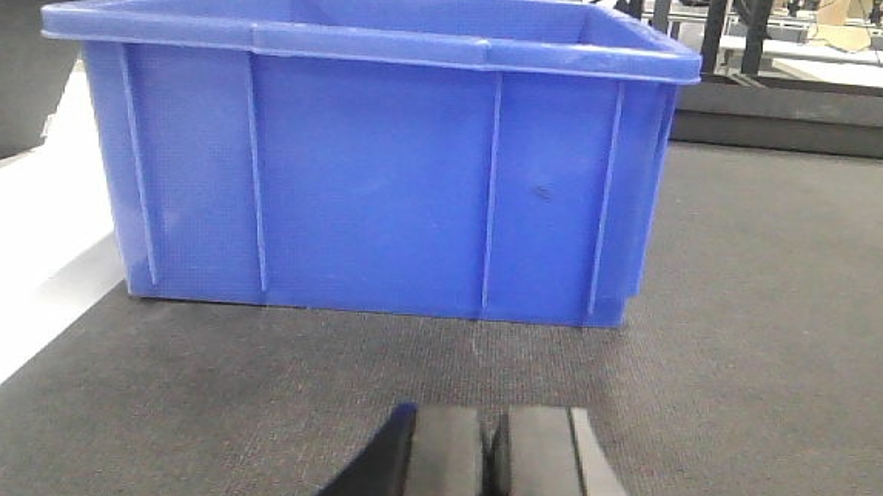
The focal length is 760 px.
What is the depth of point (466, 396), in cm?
40.0
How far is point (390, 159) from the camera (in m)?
0.438
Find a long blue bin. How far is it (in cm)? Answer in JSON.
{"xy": [339, 145], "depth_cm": 43.5}
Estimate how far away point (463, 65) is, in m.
0.404
